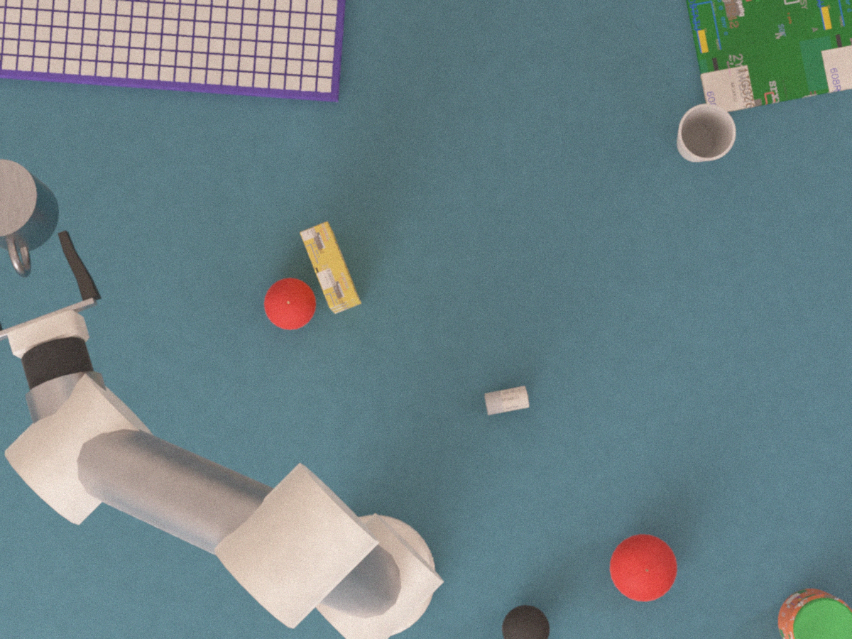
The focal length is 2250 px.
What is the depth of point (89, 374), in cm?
236.1
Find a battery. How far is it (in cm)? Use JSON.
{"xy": [506, 400], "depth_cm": 268.0}
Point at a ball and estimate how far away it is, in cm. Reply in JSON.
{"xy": [525, 623], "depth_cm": 264.0}
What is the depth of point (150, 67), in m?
2.704
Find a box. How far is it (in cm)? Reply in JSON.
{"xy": [330, 268], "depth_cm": 254.9}
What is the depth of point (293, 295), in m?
2.655
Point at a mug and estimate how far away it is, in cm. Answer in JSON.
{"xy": [24, 214], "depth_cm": 238.7}
